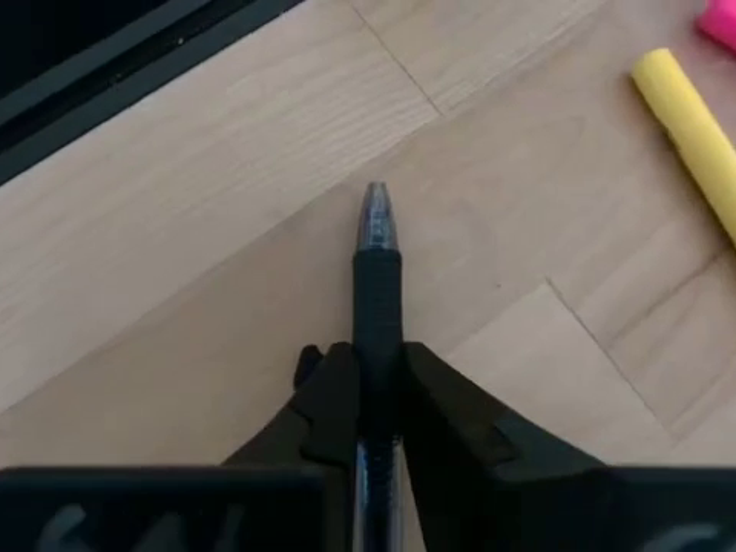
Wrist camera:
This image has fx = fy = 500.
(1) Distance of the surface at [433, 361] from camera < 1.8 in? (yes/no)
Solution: No.
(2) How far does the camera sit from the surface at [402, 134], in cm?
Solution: 12.0
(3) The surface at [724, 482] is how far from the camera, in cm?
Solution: 3.7
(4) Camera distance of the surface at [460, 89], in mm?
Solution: 123
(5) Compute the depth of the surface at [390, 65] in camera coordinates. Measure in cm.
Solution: 12.2
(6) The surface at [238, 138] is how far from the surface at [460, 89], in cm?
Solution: 5.5
